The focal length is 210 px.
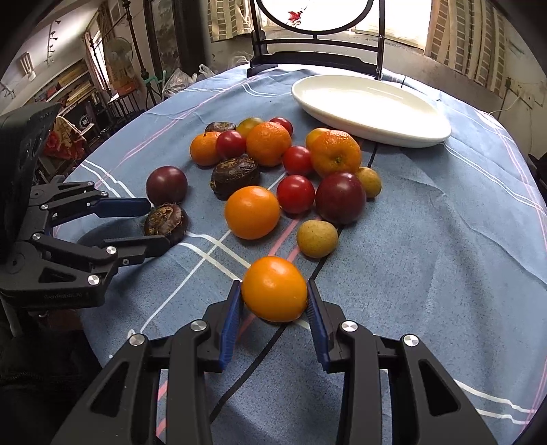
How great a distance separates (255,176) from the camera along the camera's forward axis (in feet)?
0.586

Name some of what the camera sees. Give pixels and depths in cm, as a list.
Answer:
- orange fruit (274,288): 10.2 cm
- blue striped cloth (444,260): 12.7 cm

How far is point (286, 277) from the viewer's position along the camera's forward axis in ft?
0.347

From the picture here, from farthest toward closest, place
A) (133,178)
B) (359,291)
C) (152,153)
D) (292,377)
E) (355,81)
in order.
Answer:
(355,81), (152,153), (133,178), (359,291), (292,377)

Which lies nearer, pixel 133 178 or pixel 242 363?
pixel 242 363

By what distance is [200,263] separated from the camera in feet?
0.470

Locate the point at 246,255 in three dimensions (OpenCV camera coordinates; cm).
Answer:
(-2.0, 1.5, 14.8)

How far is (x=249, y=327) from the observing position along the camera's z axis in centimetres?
11.6

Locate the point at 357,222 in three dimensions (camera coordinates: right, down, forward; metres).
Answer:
(0.065, -0.008, 0.158)

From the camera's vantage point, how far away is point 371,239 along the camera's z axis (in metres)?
0.146

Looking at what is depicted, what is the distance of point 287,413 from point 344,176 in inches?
6.06

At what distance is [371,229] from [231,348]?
131 mm

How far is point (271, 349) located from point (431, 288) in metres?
0.119

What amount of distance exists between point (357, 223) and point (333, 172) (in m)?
0.045

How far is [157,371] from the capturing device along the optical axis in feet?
0.195

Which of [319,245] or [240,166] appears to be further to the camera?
[240,166]

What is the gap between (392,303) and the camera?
0.117m

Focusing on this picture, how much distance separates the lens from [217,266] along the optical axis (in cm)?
14.3
